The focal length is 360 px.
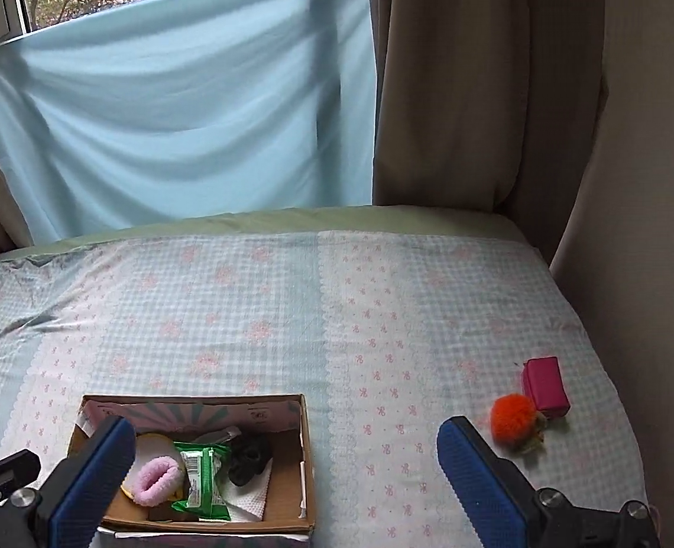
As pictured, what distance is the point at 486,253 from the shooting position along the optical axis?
2.558 feet

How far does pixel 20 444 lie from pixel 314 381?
0.548m

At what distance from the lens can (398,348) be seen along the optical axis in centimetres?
59.5

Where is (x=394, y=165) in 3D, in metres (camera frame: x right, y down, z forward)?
(0.149, -0.272, 0.881)

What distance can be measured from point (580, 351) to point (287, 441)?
0.572 m

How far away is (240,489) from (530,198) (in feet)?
3.109

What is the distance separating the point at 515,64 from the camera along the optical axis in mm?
650

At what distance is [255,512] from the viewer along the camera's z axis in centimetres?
37.1

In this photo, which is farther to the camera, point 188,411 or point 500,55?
point 500,55

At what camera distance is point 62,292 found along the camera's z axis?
67.9cm

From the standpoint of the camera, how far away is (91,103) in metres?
0.812

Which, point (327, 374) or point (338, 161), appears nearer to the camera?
point (327, 374)

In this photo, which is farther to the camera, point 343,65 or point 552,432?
point 343,65

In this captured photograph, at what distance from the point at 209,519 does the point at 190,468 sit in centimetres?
7.3

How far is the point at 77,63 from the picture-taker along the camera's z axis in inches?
28.24

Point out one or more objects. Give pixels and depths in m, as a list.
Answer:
- orange pompom (514,414): 0.446 m
- green wipes pack (203,481): 0.370 m
- blue-and-pink checked sheet (259,303): 0.664 m
- magenta pouch (546,383): 0.493 m
- light blue cloth (177,108): 0.887 m
- open cardboard box (310,481): 0.345 m

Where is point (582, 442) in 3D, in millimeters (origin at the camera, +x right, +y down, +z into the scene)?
(417, 253, 447)

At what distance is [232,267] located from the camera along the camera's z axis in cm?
73.2
